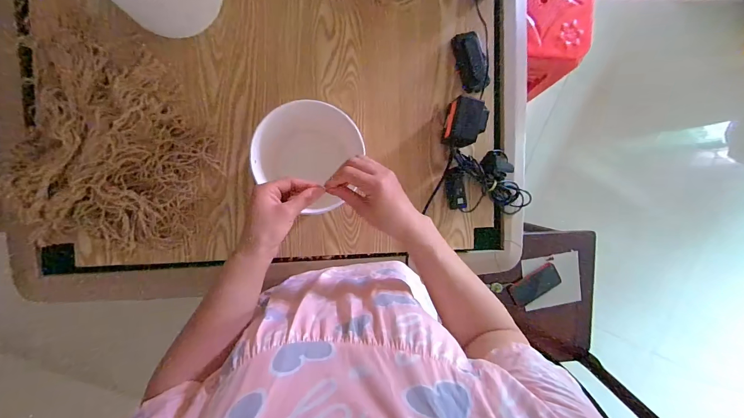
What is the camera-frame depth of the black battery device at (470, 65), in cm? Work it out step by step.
Opposite edges: (464, 32), (478, 92)
Real size across the line of sight ≈ 11.7 cm
Size in the image = sqrt((478 - 464)^2 + (92 - 32)^2) = 62 px
Focal length ≈ 340 px
Distance from the camera = focal length * real size / size in the image = 340 * 11.7 / 62 = 64.2 cm
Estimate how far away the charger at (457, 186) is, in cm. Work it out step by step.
Opposite edges: (453, 167), (457, 209)
Real size across the line of sight ≈ 8.0 cm
Size in the image = sqrt((457 - 453)^2 + (209 - 167)^2) = 42 px
Distance from the camera = focal length * real size / size in the image = 340 * 8.0 / 42 = 64.8 cm
